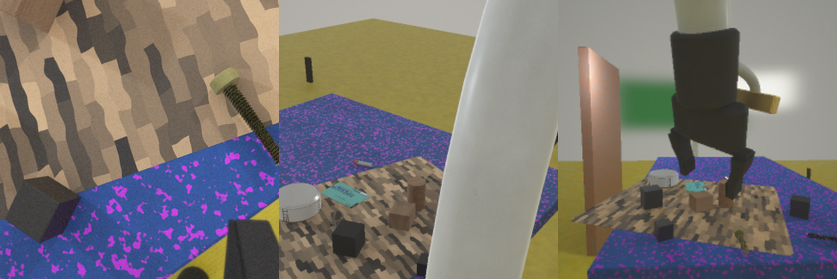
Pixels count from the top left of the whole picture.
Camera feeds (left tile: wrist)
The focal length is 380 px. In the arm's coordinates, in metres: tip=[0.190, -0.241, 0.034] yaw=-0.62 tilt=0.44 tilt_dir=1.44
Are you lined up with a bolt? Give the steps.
Bolt: at (246, 113)
Going straight down, the gripper lands at: (187, 196)
Offset right in the image ~ 0.031 m
Offset up in the image ~ 0.046 m
Image right, in the arm's axes = (cos(yaw), sin(yaw)) = (cos(-0.62), sin(-0.62)) = (0.814, -0.581)
Image up, in the arm's axes = (-sin(yaw), cos(yaw)) = (0.581, 0.814)
Move = offset right * image right + offset up * image up = 0.031 * (0.814, -0.581) + 0.046 * (0.581, 0.814) = (0.052, 0.019) m
New position = tip + move = (0.190, -0.241) + (0.052, 0.019) = (0.242, -0.222) m
Distance to move = sqrt(0.052**2 + 0.019**2) = 0.055 m
Lined up (within 0.02 m)? 0.055 >= 0.02, so no
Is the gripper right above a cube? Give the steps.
Cube: at (42, 208)
Going straight down, the gripper lands at: (187, 196)
Offset right in the image ~ -0.072 m
Offset up in the image ~ -0.009 m
Image right, in the arm's axes = (cos(yaw), sin(yaw)) = (cos(-0.62), sin(-0.62)) = (0.814, -0.581)
Image up, in the arm's axes = (-sin(yaw), cos(yaw)) = (0.581, 0.814)
Move = offset right * image right + offset up * image up = -0.072 * (0.814, -0.581) + (-0.009) * (0.581, 0.814) = (-0.064, 0.035) m
New position = tip + move = (0.190, -0.241) + (-0.064, 0.035) = (0.126, -0.206) m
Distance to move = sqrt((-0.064)**2 + 0.035**2) = 0.073 m
Lined up (within 0.02 m)? 0.073 >= 0.02, so no
